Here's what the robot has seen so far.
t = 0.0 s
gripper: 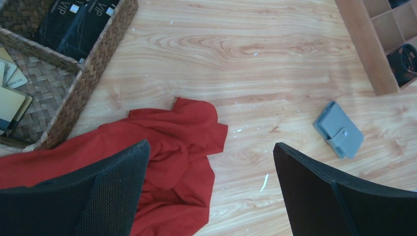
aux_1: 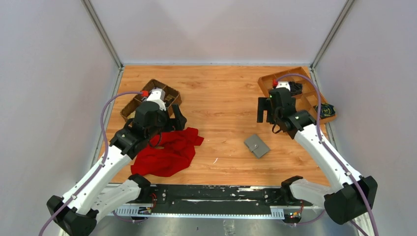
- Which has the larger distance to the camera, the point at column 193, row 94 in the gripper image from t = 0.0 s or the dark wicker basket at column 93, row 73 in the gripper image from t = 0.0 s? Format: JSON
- {"value": "point at column 193, row 94 in the gripper image from t = 0.0 s"}
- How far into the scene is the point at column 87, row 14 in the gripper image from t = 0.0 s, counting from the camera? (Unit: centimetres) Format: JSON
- {"value_cm": 30.9}
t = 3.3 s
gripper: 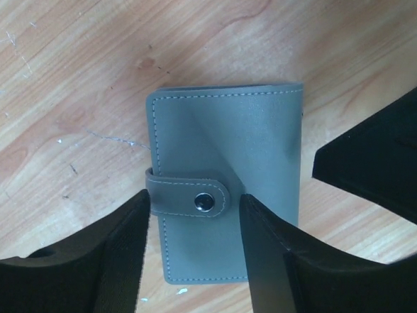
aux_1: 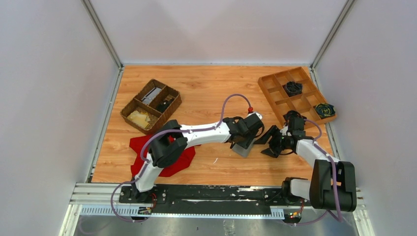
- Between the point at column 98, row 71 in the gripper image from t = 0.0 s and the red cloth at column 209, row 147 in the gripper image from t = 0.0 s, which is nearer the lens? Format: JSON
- {"value": "point at column 98, row 71 in the gripper image from t = 0.0 s"}
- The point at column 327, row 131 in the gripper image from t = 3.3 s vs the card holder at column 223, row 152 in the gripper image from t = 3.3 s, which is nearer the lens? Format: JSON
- {"value": "card holder at column 223, row 152 in the gripper image from t = 3.3 s"}
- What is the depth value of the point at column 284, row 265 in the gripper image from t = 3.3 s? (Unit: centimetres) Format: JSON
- {"value_cm": 7.4}
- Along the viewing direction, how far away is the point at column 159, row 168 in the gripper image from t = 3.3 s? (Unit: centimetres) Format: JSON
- {"value_cm": 14.6}
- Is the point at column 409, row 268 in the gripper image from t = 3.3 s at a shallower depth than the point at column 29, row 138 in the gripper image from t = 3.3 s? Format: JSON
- {"value": true}
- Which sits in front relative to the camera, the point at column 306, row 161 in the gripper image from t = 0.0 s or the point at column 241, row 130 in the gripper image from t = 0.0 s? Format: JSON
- {"value": "point at column 306, row 161 in the gripper image from t = 0.0 s"}
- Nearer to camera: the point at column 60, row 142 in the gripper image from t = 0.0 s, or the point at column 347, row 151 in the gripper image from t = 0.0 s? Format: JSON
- {"value": "point at column 60, row 142 in the gripper image from t = 0.0 s"}
